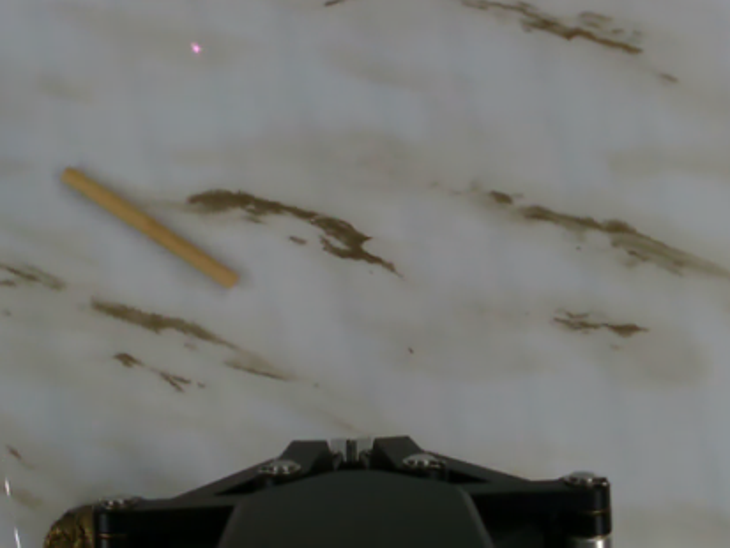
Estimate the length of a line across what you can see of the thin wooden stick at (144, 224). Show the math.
Physical span ≈ 10.3 cm
Opposite edges: (64, 171), (235, 284)
Span in pixels = √((235 - 64)² + (284 - 171)²) = 205 px
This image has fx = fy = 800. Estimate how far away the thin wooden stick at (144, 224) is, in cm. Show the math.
Depth = focal length × physical span / span in pixels = 800 × 10.3 / 205 = 40.2 cm
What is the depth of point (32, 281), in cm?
41.1
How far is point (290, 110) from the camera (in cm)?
39.6
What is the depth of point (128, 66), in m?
0.40
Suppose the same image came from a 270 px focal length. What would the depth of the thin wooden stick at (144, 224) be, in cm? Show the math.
Depth = focal length × physical span / span in pixels = 270 × 10.3 / 205 = 13.6 cm
